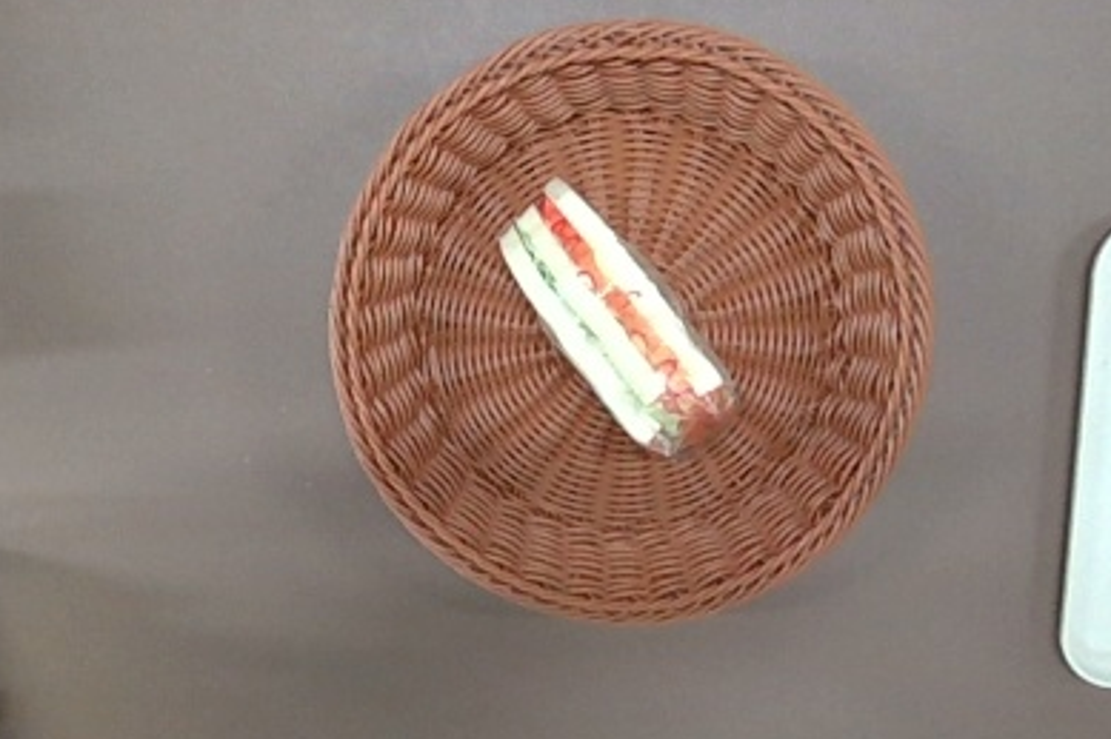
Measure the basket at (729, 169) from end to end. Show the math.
True size ≈ 29.1 cm
Edges: (631, 21), (631, 620)
Size in pixels = 620 - 21 = 599 px
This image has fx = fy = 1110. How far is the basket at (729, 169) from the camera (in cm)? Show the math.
Depth = focal length * true size / size in pixels = 1110 * 29.1 / 599 = 53.9 cm
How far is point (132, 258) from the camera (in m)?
0.59
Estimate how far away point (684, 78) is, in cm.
52.1
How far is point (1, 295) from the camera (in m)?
0.60
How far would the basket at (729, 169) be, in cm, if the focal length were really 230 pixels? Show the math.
Depth = focal length * true size / size in pixels = 230 * 29.1 / 599 = 11.2 cm
